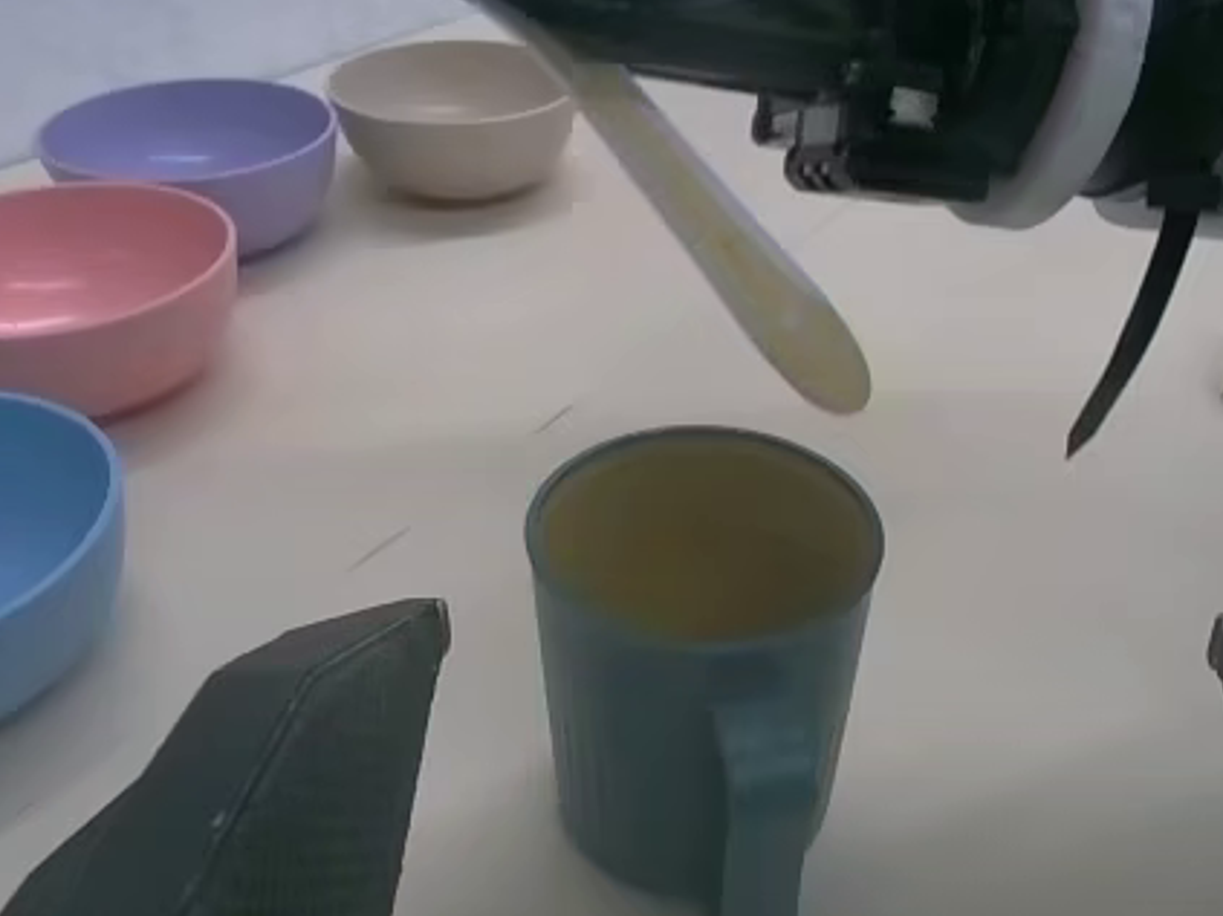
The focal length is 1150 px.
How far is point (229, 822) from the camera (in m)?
0.063
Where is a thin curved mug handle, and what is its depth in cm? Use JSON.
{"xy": [767, 752], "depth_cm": 23.9}
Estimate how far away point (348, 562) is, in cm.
36.2
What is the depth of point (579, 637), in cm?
24.4
